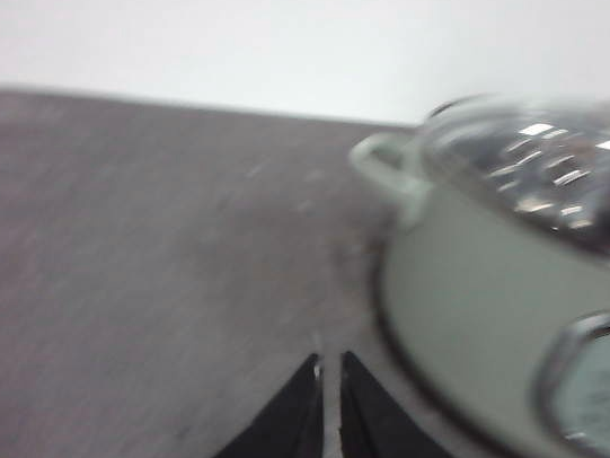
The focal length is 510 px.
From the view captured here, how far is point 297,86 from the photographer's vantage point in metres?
0.715

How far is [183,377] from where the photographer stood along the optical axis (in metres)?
0.299

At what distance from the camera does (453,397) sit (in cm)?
26.7

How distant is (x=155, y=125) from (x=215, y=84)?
0.117 metres

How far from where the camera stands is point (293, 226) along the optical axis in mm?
463

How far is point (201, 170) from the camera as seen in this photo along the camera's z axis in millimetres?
538

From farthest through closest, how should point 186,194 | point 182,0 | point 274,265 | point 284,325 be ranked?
point 182,0
point 186,194
point 274,265
point 284,325

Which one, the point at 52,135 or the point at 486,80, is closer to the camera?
the point at 52,135

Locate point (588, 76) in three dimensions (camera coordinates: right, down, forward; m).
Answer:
(0.415, -0.225, 0.737)

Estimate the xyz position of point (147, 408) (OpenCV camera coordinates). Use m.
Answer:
(-0.084, 0.096, 0.278)

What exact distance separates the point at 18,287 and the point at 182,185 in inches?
7.35

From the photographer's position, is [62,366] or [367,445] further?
[62,366]

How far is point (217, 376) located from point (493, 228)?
178 mm

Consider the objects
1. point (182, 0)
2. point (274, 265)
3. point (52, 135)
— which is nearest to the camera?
point (274, 265)

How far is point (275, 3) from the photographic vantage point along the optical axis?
0.659 m

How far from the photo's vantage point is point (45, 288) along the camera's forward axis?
0.354 m

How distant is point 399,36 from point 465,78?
116mm

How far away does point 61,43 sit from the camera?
66.7 centimetres

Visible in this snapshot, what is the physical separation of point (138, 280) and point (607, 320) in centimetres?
29.5

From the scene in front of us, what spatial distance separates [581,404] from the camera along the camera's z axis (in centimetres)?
20.8

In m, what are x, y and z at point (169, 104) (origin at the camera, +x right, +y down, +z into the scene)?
(-0.181, -0.167, 0.711)

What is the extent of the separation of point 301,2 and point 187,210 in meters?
0.347

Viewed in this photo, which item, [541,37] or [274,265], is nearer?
[274,265]
